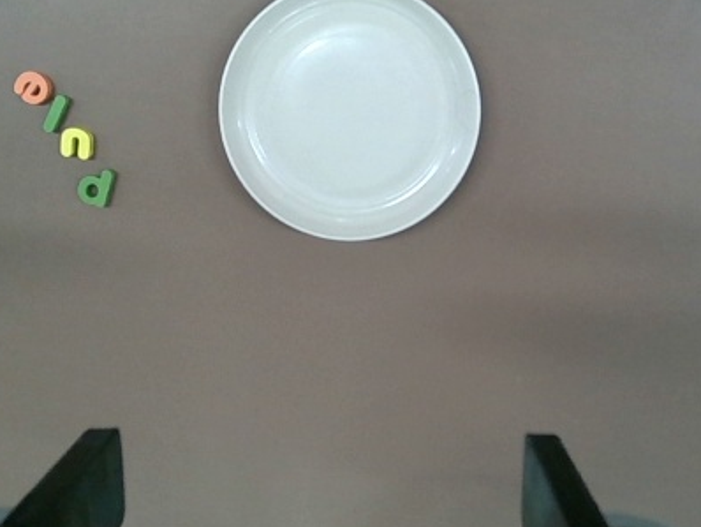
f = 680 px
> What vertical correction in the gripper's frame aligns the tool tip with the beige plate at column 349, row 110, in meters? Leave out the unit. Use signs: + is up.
0.086
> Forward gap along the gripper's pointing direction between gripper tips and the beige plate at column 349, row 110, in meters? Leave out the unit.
0.385
